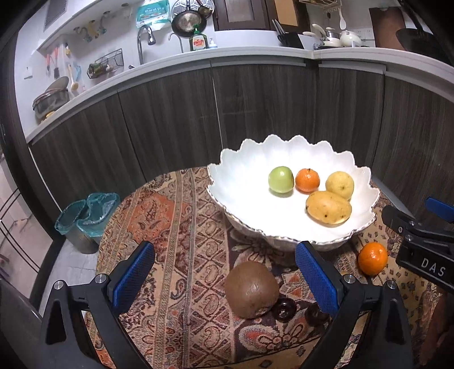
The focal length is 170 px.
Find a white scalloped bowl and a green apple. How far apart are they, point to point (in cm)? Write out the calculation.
White scalloped bowl: pixel (281, 219), depth ~ 26.0 cm
Green apple: pixel (281, 181), depth ~ 28.3 cm
Offset across the image ~ 6.2 cm
Depth offset = 28.3 - 26.0 = 2.3 cm
Distance = sqrt(offset across the image**2 + depth offset**2) = sqrt(6.2**2 + 2.3**2) = 6.6 cm
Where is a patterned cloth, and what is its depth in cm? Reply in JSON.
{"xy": [180, 320], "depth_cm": 15.4}
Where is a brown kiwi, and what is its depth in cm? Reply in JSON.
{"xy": [251, 288], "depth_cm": 14.4}
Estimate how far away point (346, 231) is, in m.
0.198
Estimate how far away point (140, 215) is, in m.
0.307
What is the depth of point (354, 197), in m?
0.238
